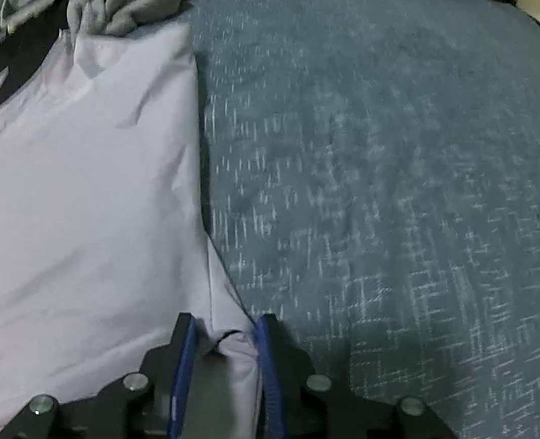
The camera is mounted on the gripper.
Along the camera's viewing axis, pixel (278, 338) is 9.8 centimetres out.
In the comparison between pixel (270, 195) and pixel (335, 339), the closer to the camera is pixel (335, 339).
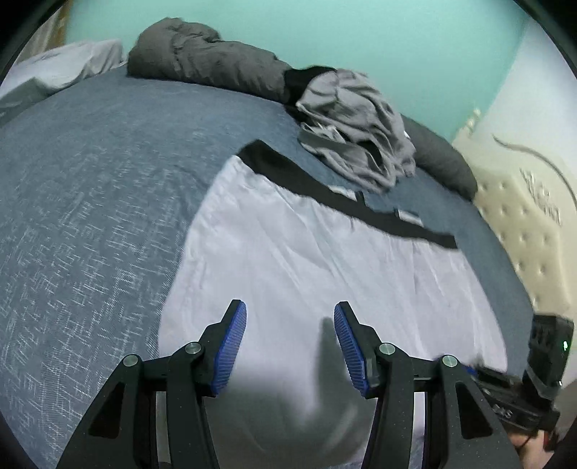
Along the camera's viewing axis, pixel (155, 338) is 11.7 centimetres out.
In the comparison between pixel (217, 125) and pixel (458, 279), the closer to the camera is pixel (458, 279).
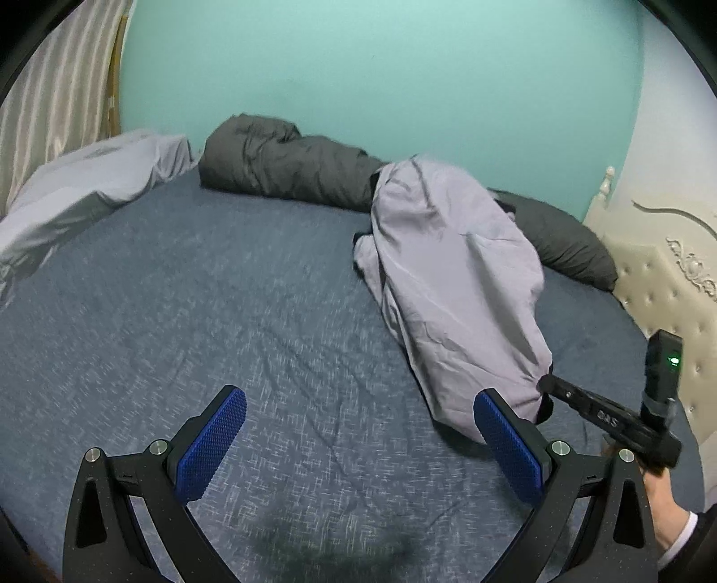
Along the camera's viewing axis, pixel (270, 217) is 70.8 centimetres out.
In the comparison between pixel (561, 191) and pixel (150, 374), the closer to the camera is pixel (150, 374).
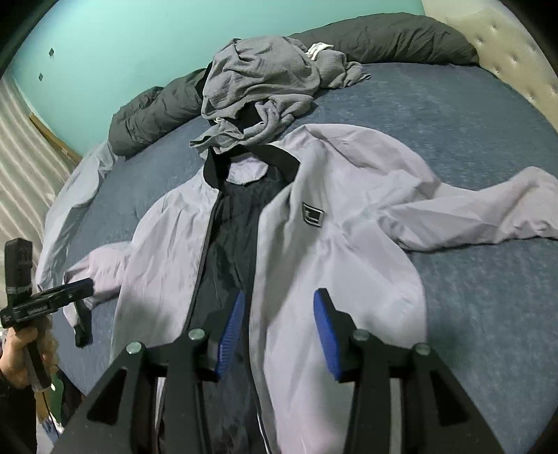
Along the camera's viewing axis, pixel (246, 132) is 42.0 centimetres out.
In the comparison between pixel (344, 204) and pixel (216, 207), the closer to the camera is pixel (344, 204).
